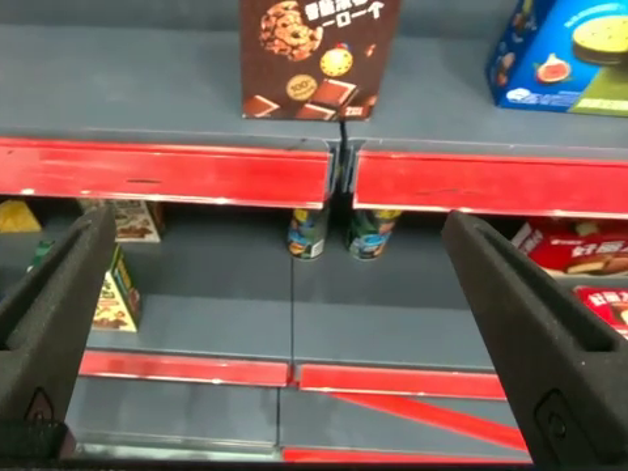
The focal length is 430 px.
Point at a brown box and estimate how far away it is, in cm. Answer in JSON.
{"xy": [315, 43], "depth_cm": 24.9}
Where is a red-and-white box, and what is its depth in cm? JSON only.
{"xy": [589, 247], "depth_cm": 61.1}
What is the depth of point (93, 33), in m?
0.353
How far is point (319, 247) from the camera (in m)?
0.687
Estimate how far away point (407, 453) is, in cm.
87.6
